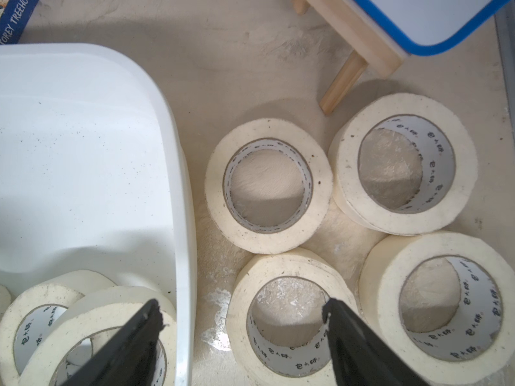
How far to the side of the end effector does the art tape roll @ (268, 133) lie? Right 0.020 meters.
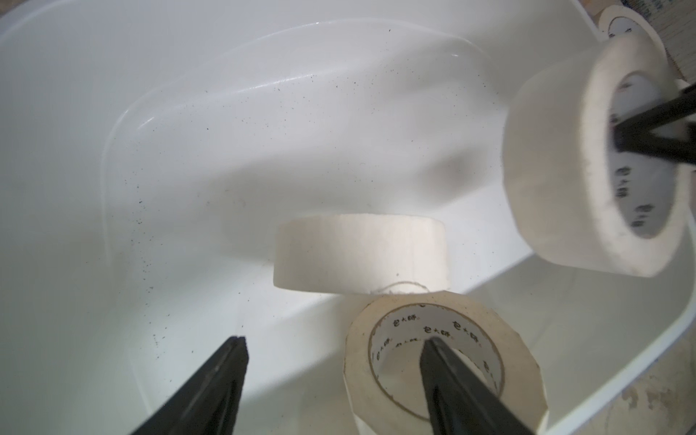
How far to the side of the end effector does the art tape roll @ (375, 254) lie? Right 0.016 meters.
